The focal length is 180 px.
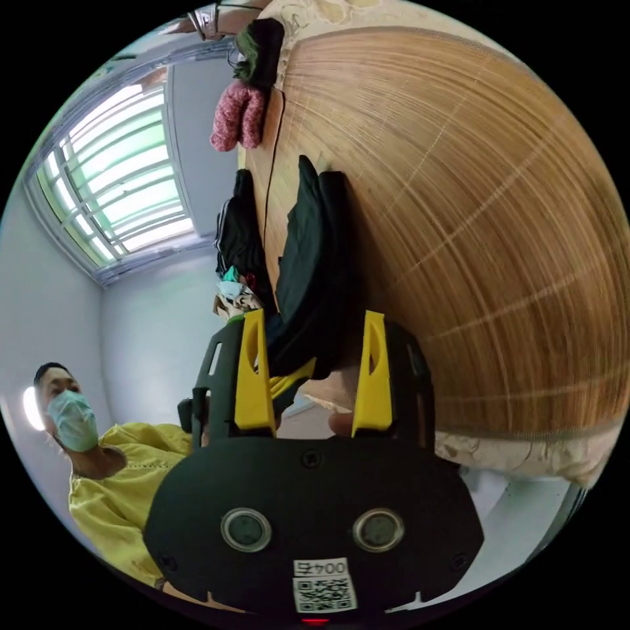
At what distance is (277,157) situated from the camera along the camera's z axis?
1.212 feet

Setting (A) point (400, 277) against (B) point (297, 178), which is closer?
(A) point (400, 277)

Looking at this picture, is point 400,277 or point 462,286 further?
point 400,277

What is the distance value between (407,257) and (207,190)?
2469 millimetres

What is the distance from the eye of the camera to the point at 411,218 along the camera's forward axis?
0.460ft

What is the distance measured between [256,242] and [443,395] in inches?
35.94

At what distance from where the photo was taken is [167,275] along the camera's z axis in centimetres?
217.2

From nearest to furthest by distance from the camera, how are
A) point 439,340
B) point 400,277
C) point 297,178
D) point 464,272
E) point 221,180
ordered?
point 464,272, point 439,340, point 400,277, point 297,178, point 221,180

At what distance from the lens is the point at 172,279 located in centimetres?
218.6

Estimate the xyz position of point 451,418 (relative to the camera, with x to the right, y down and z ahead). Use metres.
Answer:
(0.140, 0.102, 0.141)

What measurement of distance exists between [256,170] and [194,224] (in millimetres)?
2133

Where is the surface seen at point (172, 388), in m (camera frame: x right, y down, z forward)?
(-1.838, 0.880, 1.810)

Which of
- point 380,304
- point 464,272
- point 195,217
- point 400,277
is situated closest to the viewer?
point 464,272

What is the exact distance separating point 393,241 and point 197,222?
2.819 metres

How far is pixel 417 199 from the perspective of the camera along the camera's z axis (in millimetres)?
126

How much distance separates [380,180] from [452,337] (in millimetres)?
172

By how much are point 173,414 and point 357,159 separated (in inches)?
110.28

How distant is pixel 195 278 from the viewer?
2300 millimetres

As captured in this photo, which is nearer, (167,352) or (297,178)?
(297,178)

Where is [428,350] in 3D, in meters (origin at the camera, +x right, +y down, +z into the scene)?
(0.113, 0.030, 0.162)

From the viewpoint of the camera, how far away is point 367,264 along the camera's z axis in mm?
219

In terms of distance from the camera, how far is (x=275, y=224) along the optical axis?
1.754 feet

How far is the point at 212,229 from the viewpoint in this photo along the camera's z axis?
2232 mm
